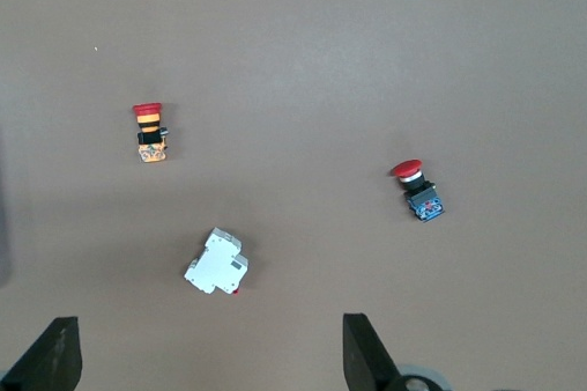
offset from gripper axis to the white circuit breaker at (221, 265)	1.1 cm to the left; 13.0 cm down.
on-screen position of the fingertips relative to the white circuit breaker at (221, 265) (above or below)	Below.
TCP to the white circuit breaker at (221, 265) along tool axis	42.2 cm.
